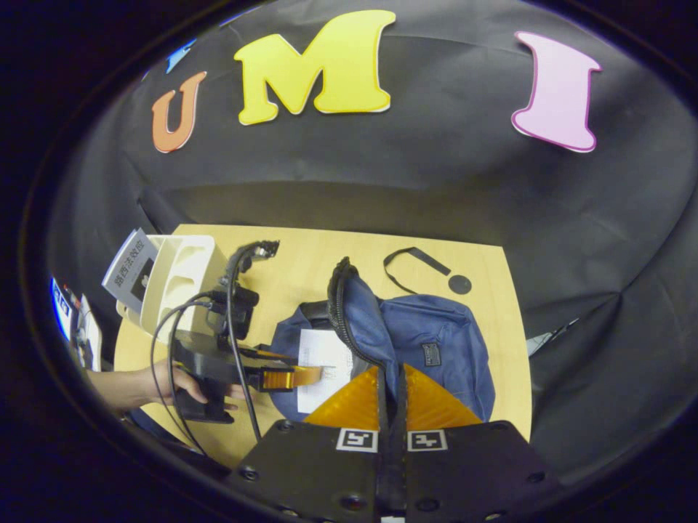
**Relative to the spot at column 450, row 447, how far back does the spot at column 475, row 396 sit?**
23 centimetres

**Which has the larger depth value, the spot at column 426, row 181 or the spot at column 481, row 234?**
The spot at column 481, row 234

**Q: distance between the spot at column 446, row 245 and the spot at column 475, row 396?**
44 centimetres

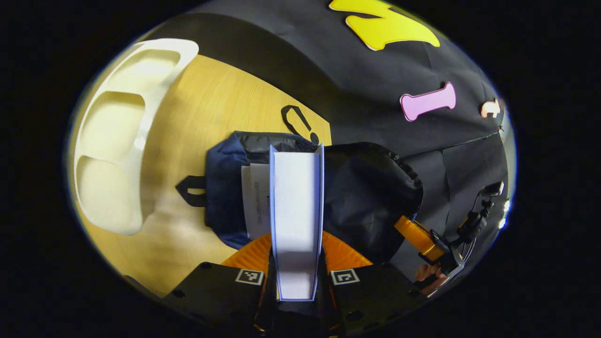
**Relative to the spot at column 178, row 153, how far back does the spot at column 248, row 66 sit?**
10 centimetres

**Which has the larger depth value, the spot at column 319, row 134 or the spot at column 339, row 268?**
The spot at column 319, row 134

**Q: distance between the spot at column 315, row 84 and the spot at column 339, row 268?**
51 centimetres

